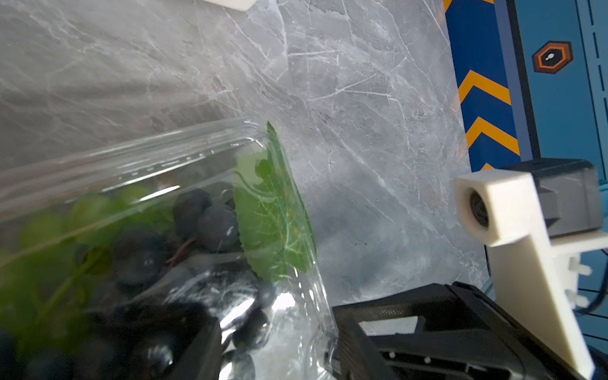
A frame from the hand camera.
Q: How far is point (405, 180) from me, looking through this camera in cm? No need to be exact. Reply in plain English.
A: Point (405, 180) sits 33 cm from the camera.
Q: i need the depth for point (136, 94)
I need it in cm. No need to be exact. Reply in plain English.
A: Relative to the camera, point (136, 94) sits at a depth of 14 cm.
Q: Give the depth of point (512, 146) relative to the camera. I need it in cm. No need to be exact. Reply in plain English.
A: From the viewpoint of this photo, point (512, 146) is 49 cm away.
